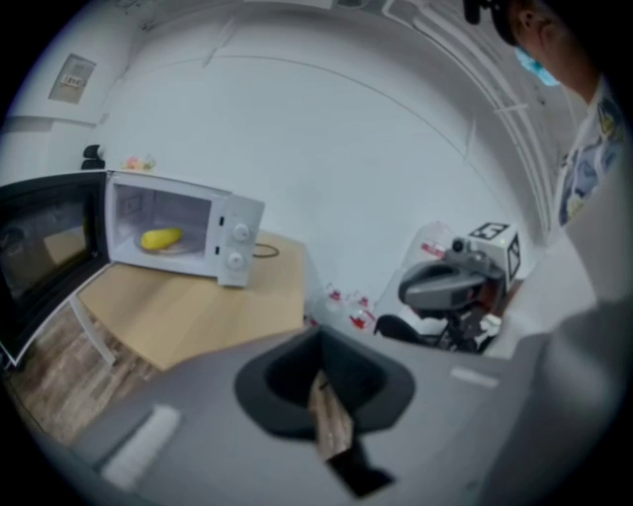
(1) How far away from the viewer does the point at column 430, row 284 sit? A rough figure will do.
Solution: It's roughly 14 centimeters from the lens.
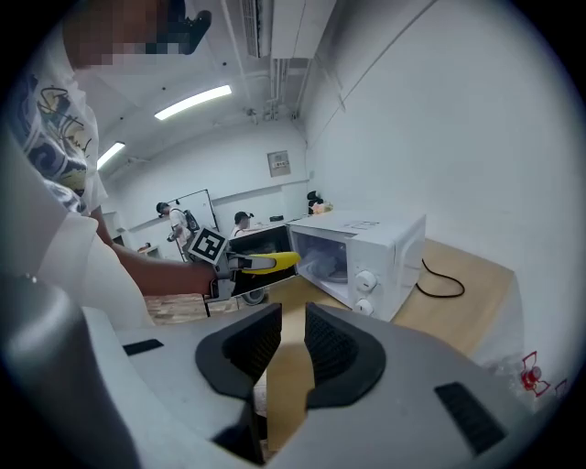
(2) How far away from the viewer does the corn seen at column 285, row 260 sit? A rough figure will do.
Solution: It's roughly 35 centimeters from the lens.
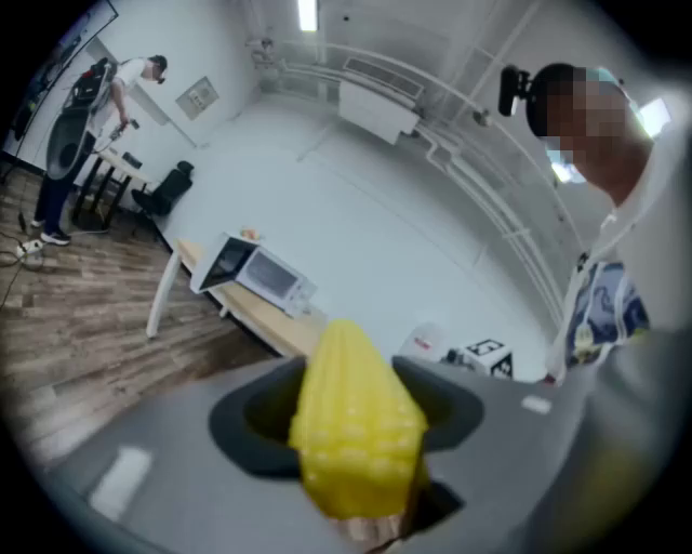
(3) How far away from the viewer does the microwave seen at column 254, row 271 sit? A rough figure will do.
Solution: It's roughly 83 centimeters from the lens.
